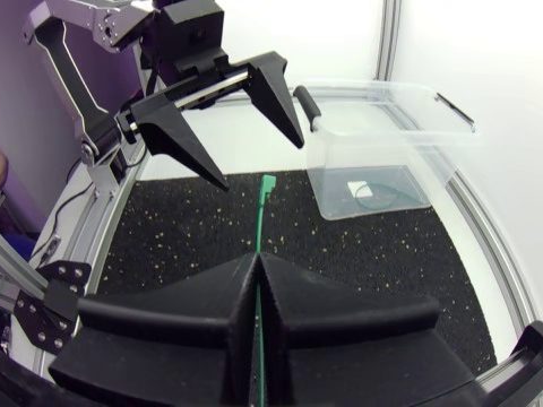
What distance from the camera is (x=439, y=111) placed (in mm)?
381

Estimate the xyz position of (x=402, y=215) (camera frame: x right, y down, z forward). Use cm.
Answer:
(23.2, 2.3, 41.6)

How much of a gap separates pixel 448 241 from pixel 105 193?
25.17 inches

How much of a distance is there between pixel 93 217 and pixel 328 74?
2.485 feet

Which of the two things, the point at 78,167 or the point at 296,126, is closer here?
the point at 296,126

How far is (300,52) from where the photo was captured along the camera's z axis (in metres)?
0.678

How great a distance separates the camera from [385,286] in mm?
326

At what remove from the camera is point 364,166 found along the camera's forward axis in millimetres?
322

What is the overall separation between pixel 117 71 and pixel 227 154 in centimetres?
147.6

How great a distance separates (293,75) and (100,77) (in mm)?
1307

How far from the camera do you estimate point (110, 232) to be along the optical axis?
1.254 feet

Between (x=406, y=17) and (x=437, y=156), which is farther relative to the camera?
(x=406, y=17)

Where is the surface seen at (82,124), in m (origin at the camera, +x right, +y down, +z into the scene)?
(-0.329, -0.133, 0.343)

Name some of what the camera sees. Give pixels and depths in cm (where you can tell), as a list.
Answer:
- speckled black mat [363,260]: 35.8 cm
- clear plastic bin [385,113]
- thin green plastic cable tie [267,184]

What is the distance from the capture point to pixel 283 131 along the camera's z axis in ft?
0.692

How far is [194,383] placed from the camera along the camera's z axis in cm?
3.0

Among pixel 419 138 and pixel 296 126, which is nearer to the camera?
pixel 296 126

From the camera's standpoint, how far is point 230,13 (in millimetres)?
573
